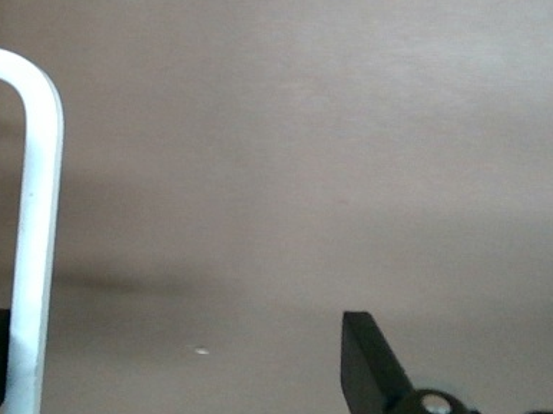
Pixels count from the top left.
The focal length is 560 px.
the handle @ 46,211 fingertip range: 6.0 centimeters
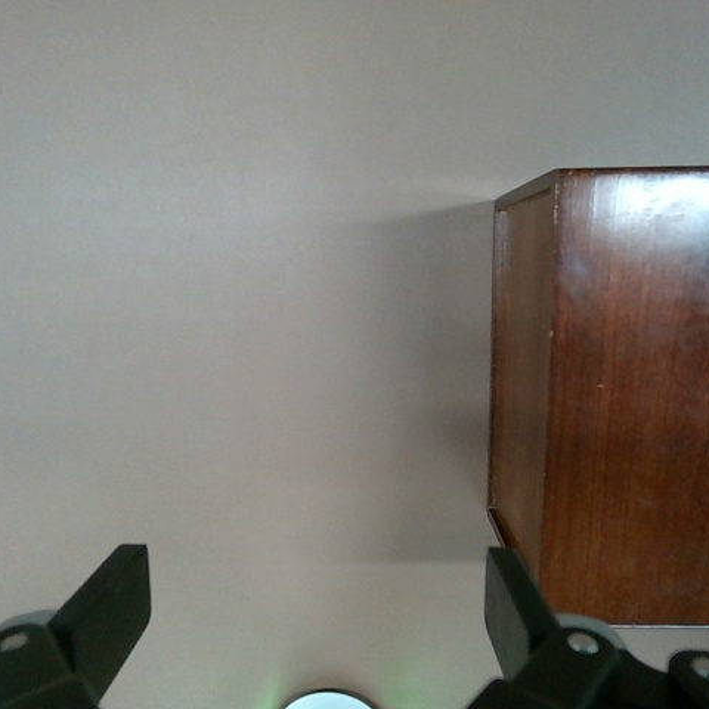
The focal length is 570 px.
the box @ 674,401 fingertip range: 34.4 centimeters
